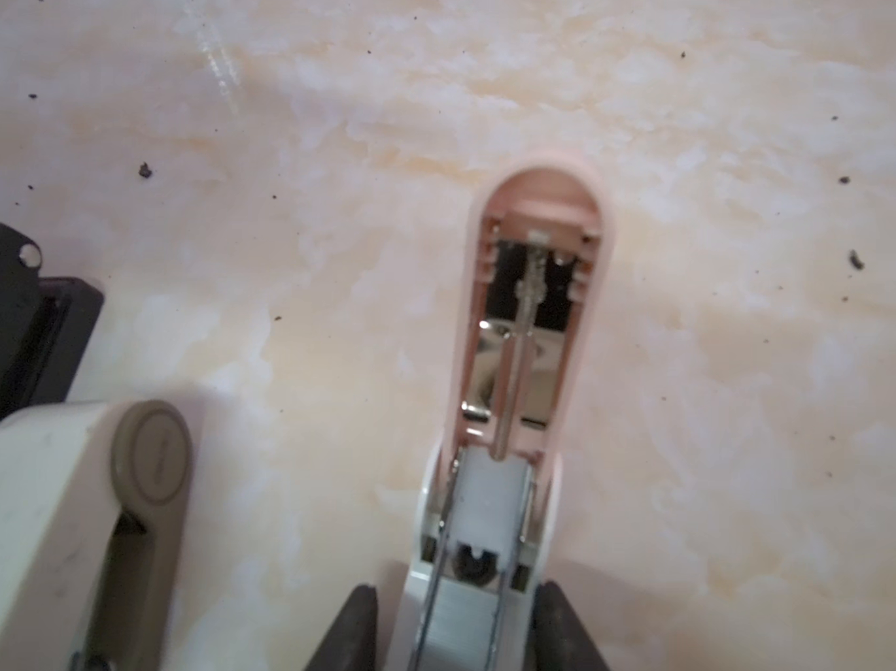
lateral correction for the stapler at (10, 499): left
